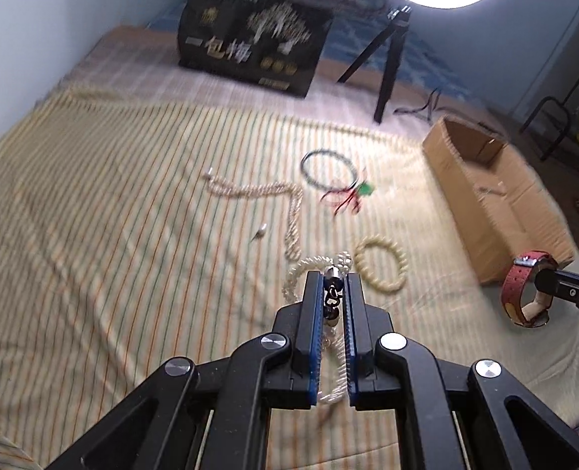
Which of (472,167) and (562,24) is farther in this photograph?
(562,24)

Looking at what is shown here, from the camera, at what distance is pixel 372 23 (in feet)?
3.322

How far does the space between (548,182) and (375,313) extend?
6.298 feet

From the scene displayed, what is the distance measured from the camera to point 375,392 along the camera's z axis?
0.069m

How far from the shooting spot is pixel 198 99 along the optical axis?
390 mm

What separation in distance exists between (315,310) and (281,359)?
0.023m

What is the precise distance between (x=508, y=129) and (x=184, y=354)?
220.2cm

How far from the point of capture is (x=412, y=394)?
0.198 ft

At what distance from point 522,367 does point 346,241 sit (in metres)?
0.255

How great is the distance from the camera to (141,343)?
0.680ft

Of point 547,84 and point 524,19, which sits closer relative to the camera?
point 524,19

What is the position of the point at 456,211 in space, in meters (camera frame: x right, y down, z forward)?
(0.212, -0.027, 0.353)

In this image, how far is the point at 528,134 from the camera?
165.0cm

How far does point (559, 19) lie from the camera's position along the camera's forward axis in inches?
41.47

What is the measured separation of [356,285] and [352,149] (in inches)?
12.78

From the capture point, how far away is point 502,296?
0.563 feet

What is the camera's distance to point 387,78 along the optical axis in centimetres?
44.1

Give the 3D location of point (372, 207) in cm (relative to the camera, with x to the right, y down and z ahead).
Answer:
(9.4, -3.1, 34.3)

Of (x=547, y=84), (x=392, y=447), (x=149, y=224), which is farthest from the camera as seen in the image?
(x=547, y=84)

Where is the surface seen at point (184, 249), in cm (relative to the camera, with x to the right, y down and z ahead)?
(-9.3, 1.4, 26.2)

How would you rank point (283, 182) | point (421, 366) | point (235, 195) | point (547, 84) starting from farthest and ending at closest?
point (547, 84), point (283, 182), point (235, 195), point (421, 366)

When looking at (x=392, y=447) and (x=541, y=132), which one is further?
(x=541, y=132)

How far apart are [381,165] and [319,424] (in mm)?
322
